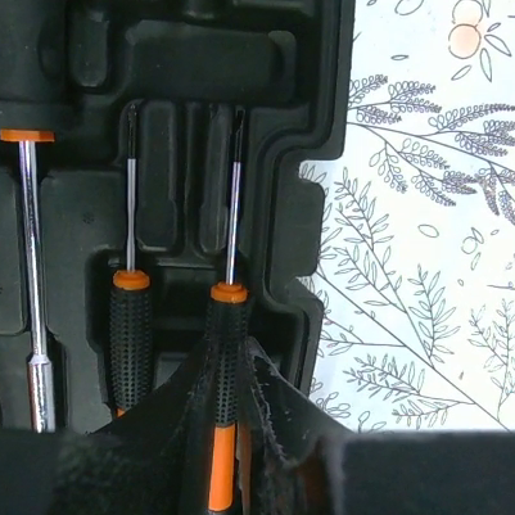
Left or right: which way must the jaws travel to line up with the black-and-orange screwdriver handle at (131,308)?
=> Left.
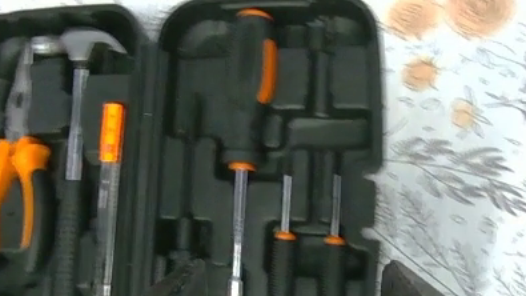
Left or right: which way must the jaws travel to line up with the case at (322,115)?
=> Right.
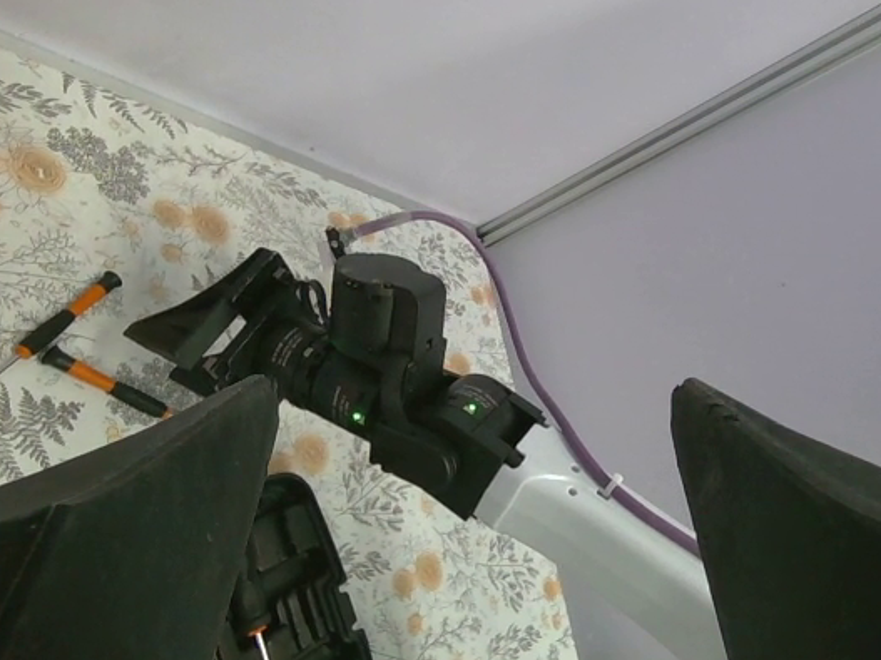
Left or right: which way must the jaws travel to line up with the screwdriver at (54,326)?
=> Left.
